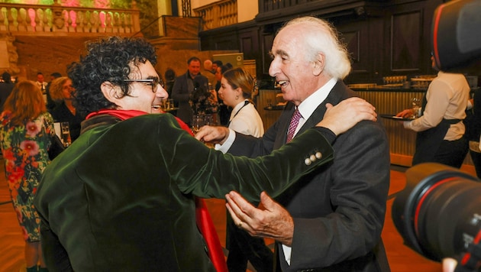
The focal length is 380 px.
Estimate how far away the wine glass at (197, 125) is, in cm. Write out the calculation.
Opposite edges: (199, 114), (196, 133)
Actual size ≈ 14.4 cm
Apparent size = √((199 − 196)² + (133 − 114)²) = 19 px
Distance = focal length × actual size / apparent size = 380 × 14.4 / 19 = 288.0 cm
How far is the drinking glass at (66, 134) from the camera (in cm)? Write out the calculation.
Opposite edges: (62, 122), (67, 146)
Actual size ≈ 23.0 cm
Apparent size = √((67 − 62)² + (146 − 122)²) = 25 px
Distance = focal length × actual size / apparent size = 380 × 23.0 / 25 = 349.6 cm
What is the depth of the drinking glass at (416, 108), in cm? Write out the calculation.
Opposite edges: (417, 98), (414, 117)
Actual size ≈ 23.5 cm
Apparent size = √((417 − 414)² + (117 − 98)²) = 19 px
Distance = focal length × actual size / apparent size = 380 × 23.5 / 19 = 470.0 cm
